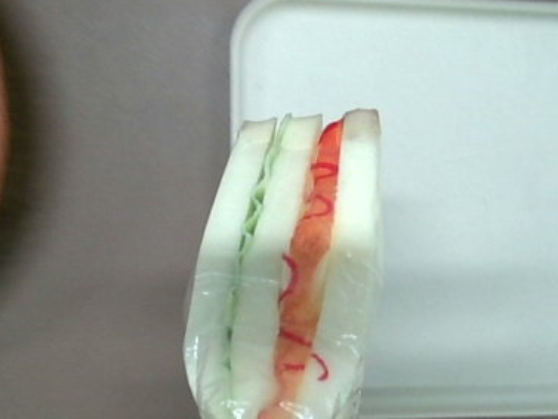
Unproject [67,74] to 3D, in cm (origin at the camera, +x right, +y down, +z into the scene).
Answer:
(-12.4, -7.8, 35.3)

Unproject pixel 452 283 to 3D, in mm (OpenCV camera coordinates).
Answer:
(115, 49, 373)

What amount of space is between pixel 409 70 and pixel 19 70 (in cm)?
23.1

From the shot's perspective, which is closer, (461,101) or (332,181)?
(332,181)

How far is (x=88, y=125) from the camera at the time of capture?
1.169ft

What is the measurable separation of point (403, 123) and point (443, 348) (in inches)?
5.97

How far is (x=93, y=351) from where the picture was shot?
369mm

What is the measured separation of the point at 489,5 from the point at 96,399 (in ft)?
1.15

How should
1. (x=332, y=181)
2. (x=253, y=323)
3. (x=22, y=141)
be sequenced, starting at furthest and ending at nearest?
(x=22, y=141) > (x=332, y=181) > (x=253, y=323)

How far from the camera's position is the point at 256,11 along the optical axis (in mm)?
350

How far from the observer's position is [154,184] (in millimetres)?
361

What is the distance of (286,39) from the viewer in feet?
1.17

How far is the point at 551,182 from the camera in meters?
0.37

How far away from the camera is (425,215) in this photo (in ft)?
1.21

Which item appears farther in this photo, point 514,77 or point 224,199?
point 514,77

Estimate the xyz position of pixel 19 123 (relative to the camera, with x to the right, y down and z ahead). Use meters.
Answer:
(-0.153, -0.050, 0.354)

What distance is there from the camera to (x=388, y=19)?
1.170ft

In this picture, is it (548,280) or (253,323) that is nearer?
(253,323)

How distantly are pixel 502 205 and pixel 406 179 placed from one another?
67 millimetres

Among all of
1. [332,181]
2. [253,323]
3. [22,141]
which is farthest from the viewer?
[22,141]

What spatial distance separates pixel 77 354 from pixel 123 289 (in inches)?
2.09

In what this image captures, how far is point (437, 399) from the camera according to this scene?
379 millimetres

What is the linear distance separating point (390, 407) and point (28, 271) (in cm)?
25.1
